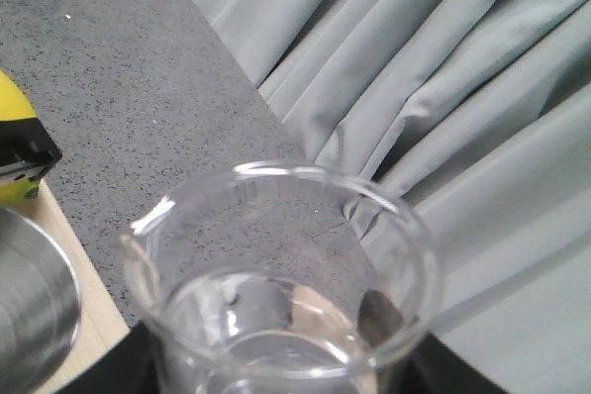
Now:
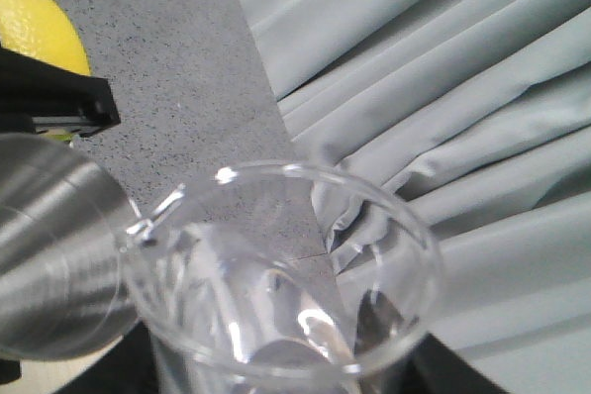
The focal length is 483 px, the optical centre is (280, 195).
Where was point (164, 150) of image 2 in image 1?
[150, 170]
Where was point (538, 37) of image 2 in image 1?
out of view
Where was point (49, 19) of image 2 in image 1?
out of view
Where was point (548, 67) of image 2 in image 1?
out of view
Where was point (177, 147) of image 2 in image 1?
[163, 163]
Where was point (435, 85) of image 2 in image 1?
[405, 22]
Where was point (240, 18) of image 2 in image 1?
[197, 17]
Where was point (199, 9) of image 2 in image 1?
[152, 21]
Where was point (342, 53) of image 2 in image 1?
[306, 20]
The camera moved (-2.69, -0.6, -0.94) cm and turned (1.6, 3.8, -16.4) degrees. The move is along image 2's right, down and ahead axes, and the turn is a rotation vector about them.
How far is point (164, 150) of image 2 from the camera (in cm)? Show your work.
Same point in image 1: (150, 170)
Lens distortion: small
Without the rotation = (150, 170) rotated by (-1.6, -3.8, 16.4) degrees = (126, 142)
Disparity in x = 126 - 164 = -38 px
Pixels from centre = 126 - 280 = -154 px
Depth = (focal length × move right - pixels from centre × move ahead) / disparity = (483 × (-2.69) - (-154) × (-0.94)) / (-38) = (-1299.27 - 144.76) / (-38) = -1444.03 / (-38) = 38.0 cm
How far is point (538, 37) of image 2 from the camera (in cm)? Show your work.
Same point in image 1: out of view, so can't triangulate
Estimated depth ≈ 46.0 cm
